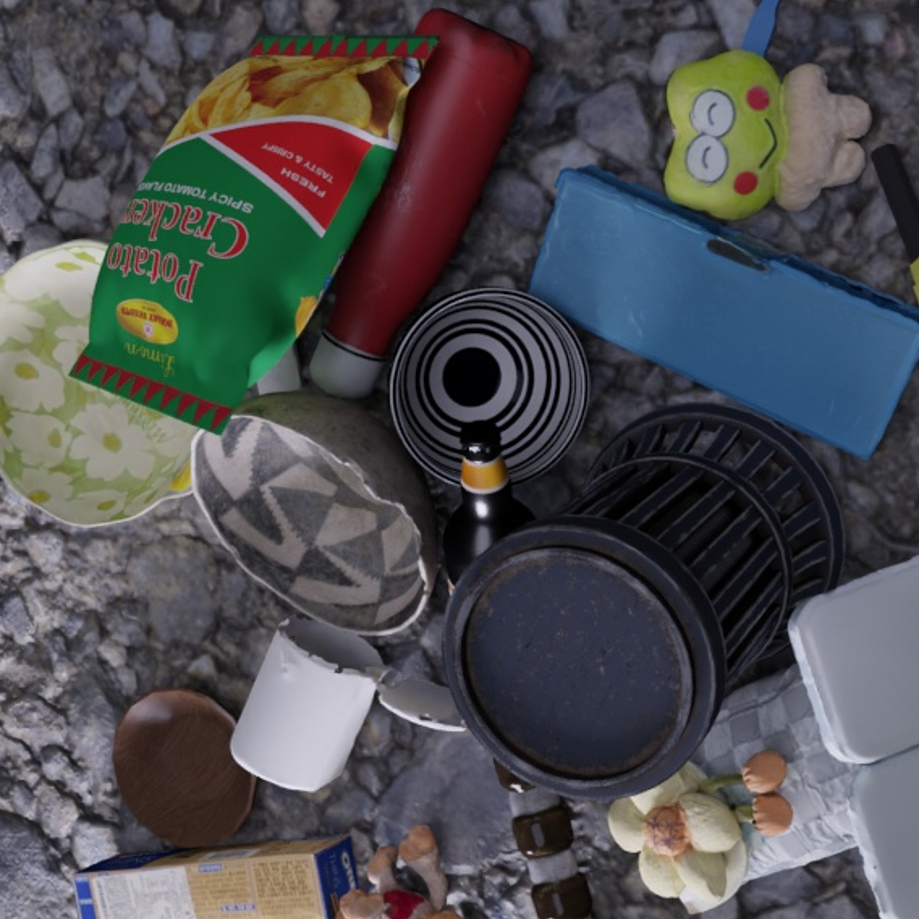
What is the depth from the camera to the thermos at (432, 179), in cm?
90.5
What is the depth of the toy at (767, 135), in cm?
83.0
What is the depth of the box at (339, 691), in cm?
97.3
